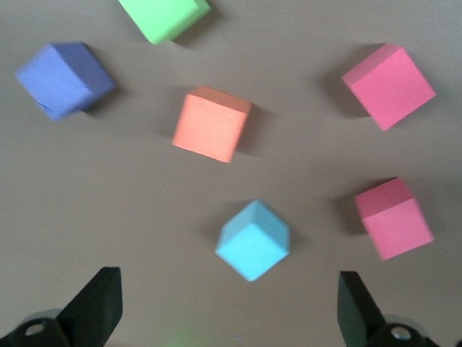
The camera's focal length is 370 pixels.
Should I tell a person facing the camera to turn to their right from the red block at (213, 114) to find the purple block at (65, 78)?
Yes.

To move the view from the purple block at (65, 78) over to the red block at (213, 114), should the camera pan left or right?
Right.

